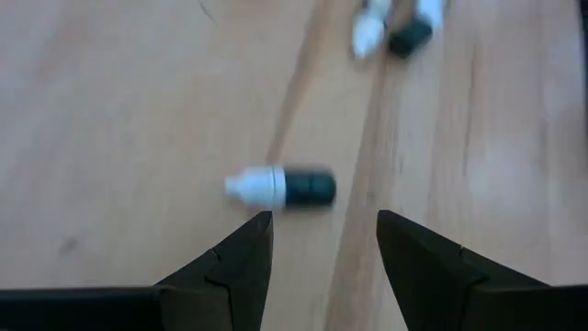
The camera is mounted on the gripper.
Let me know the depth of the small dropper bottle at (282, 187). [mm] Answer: 139 millimetres.
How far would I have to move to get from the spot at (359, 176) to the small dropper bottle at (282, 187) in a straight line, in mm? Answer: 48 millimetres.
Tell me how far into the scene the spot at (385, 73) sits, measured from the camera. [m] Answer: 0.190 metres.
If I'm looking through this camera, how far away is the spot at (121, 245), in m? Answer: 0.120 metres.
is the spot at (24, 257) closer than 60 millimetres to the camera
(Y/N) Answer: N.
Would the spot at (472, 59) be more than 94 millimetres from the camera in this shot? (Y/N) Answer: Y.
